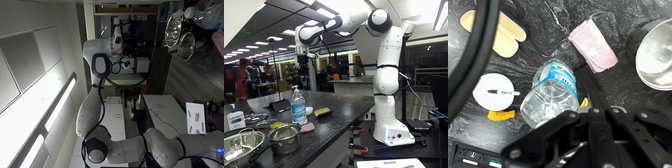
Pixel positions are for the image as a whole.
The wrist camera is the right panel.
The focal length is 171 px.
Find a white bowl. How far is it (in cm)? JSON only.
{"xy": [493, 103], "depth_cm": 52.3}
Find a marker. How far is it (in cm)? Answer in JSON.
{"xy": [503, 91], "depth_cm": 49.8}
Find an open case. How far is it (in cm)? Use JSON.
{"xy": [507, 40], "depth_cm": 47.3}
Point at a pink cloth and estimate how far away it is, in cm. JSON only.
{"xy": [593, 47], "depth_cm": 47.4}
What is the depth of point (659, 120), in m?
0.113
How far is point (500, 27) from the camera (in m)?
0.462
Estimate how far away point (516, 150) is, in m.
0.087
